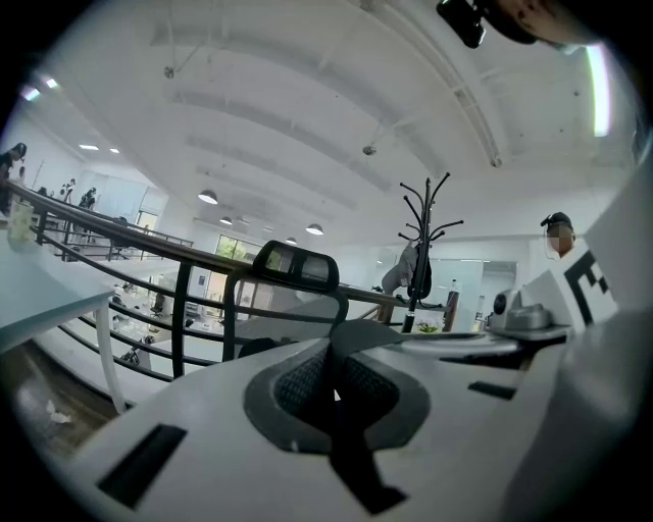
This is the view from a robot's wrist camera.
The chair at pixel 295,270 — depth (centimeters)? Answer in JSON.
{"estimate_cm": 64}
Compared with pixel 236,152, is pixel 408,326 farther from the camera? Answer in JSON.
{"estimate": false}
What's the distance to pixel 292,294 from the camera position (centimeters)? Answer in JSON.
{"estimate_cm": 63}
Identify the one closer to the camera: pixel 468,298 or pixel 240,173. Answer in JSON.
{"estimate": "pixel 468,298"}
Check if pixel 409,254 is closer to camera than pixel 450,201. Answer in JSON.
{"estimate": true}
Distance of pixel 468,298 relative to the chair at pixel 295,270 (centimeters)? Answer in JSON.
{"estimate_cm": 410}
Between pixel 292,294 and pixel 240,173, how far is it (centimeters)? Answer in JSON.
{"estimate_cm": 435}
In three-dimensional space, how far apart are pixel 236,152 and pixel 409,254 (centimeters)? Answer in JSON.
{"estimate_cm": 420}
